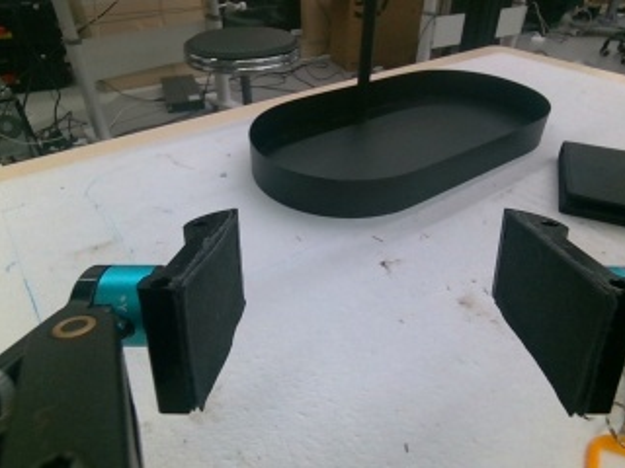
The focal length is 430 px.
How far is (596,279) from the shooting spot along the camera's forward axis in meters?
0.071

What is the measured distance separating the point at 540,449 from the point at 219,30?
1.331m

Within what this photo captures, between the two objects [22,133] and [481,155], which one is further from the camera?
[22,133]

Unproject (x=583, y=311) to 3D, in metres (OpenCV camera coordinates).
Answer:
(0.049, 0.014, 0.074)

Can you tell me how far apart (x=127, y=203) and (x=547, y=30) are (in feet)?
13.581

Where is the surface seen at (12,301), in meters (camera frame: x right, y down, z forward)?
(-0.161, 0.036, 0.234)

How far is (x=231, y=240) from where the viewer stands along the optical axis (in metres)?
0.100

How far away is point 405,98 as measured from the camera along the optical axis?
1.498 feet

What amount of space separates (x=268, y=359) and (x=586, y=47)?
3.790 m

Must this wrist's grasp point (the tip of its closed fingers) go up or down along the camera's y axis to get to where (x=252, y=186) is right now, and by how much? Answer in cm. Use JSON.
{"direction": "up", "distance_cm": 4.4}

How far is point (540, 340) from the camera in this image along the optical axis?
88mm

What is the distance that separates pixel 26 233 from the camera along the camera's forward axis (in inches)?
11.10

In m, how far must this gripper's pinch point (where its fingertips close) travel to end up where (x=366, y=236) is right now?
0.162

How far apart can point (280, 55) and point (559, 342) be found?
1148 millimetres

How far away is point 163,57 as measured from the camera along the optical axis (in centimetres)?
171.3

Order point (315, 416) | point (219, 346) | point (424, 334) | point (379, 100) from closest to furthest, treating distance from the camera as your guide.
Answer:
point (219, 346) < point (315, 416) < point (424, 334) < point (379, 100)

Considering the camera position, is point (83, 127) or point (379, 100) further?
point (83, 127)

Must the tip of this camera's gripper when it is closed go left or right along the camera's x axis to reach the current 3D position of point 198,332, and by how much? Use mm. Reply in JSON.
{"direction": "left", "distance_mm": 36}

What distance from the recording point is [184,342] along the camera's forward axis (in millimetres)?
75

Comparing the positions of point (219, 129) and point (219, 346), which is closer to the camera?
point (219, 346)

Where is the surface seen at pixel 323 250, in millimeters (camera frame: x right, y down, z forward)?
(7, 10, 263)

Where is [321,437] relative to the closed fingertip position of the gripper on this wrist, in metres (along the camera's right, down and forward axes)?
(-0.011, 0.075, 0.057)

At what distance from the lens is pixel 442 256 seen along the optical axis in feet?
0.843

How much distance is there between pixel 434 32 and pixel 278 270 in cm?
219.4

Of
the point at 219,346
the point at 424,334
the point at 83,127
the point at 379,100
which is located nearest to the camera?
the point at 219,346

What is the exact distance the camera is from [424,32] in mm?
2115

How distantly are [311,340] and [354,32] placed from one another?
256.3 cm
